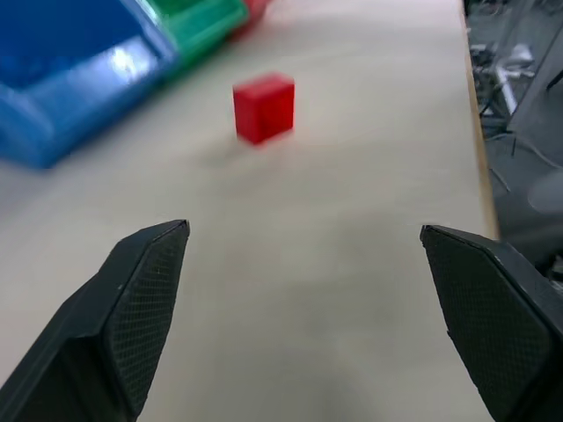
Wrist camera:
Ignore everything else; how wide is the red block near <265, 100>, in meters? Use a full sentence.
The span of the red block near <265, 100> from edge to edge is 0.034 m.

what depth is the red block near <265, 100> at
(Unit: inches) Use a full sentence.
Relative to the camera, the red block near <265, 100> sits at a depth of 7.7 in.

